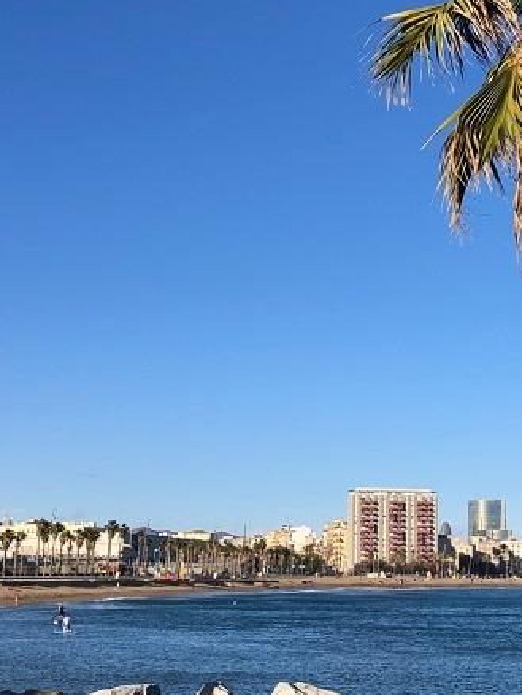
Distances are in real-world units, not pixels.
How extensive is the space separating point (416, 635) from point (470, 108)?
59.2 metres

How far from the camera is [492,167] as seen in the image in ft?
24.7

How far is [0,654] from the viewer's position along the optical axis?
45441 mm

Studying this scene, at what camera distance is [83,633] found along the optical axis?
60.5 meters

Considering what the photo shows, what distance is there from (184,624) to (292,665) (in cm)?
3197

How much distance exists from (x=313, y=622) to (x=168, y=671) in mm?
39334

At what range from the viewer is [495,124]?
7167mm

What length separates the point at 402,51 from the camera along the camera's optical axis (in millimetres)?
8086

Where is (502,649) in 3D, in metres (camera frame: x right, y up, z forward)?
(10.36, -12.80, 51.28)

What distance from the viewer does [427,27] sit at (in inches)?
307

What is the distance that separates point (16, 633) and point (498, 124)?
53959mm

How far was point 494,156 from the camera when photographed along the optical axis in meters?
7.42

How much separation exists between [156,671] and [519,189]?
3446 centimetres

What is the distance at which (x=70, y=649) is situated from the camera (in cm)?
4943

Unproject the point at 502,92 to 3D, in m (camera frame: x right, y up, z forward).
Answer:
(1.51, 1.59, 7.15)

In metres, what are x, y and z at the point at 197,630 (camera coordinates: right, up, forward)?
(-3.21, -14.83, 65.23)

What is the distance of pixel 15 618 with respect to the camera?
7270cm

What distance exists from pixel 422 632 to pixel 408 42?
62.7 m
